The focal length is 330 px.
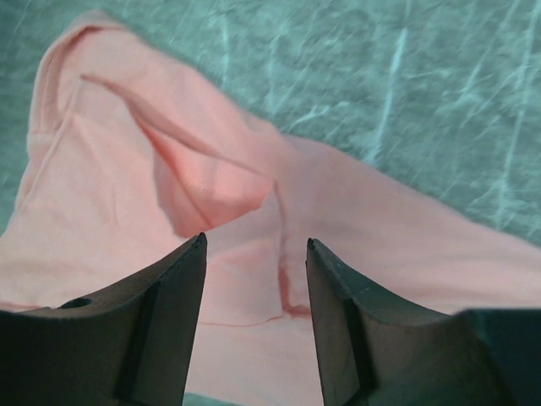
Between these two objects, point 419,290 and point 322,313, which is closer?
point 322,313

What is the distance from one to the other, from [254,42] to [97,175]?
0.149m

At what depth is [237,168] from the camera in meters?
0.246

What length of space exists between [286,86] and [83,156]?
0.155 m

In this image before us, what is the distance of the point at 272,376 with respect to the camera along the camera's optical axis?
282mm

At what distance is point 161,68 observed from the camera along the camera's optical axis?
0.230 metres

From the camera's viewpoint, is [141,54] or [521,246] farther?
[521,246]

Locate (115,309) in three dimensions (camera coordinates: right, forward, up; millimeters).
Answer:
(-32, 69, -22)

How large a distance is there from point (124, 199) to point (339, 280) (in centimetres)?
20.0

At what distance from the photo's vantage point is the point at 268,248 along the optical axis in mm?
260

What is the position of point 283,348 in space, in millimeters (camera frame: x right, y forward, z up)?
(12, 278, -120)

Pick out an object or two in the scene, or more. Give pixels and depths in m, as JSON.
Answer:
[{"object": "shirt", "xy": [169, 169], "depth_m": 0.235}]

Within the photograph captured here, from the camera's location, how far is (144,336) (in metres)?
0.078

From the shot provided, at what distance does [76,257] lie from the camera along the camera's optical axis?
25.2 cm

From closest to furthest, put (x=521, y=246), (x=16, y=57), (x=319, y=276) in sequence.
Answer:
(x=319, y=276)
(x=16, y=57)
(x=521, y=246)

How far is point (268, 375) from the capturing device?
0.282 meters

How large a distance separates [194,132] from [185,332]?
0.532 feet

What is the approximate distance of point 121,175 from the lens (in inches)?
9.55
